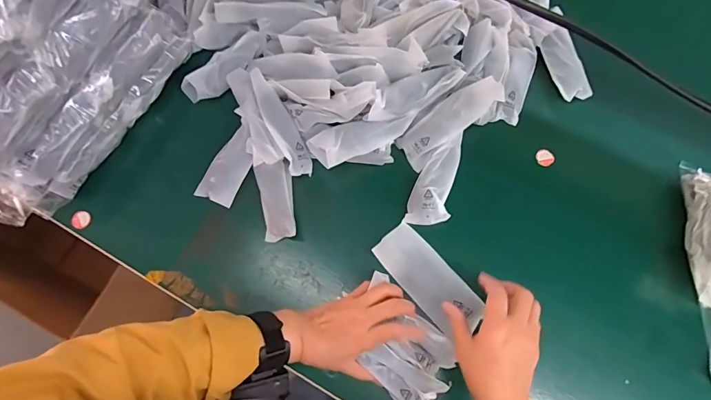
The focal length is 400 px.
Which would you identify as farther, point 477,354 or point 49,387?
point 477,354

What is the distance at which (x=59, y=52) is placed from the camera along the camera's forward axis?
435mm

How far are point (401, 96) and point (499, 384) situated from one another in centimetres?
35.8

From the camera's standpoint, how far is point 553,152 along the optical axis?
22.33 inches

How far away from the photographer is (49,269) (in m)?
1.258

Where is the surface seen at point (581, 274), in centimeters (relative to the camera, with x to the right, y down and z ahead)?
(29.5, 9.8, 52.8)

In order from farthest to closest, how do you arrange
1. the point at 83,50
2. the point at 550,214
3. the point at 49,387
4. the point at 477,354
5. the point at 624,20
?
1. the point at 624,20
2. the point at 550,214
3. the point at 83,50
4. the point at 477,354
5. the point at 49,387

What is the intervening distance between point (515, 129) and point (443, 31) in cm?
17.2

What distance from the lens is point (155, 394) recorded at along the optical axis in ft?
1.070

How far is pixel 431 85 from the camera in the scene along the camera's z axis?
1.810ft

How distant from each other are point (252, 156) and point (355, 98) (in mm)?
163

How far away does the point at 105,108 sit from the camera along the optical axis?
1.672 feet

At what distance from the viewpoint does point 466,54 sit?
582 mm

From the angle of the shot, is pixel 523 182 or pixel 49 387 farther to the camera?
pixel 523 182

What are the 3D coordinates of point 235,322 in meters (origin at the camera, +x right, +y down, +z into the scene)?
(-0.120, 0.123, 0.404)

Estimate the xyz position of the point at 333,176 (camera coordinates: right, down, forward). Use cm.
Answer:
(-3.2, -3.4, 57.8)

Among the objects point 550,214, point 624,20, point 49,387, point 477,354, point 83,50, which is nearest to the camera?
point 49,387

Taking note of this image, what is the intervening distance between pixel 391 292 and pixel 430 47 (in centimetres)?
33.4

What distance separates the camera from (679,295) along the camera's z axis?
1.713 ft

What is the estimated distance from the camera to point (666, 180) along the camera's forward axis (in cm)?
54.1

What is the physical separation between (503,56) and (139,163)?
22.20 inches

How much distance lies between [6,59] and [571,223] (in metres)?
0.677
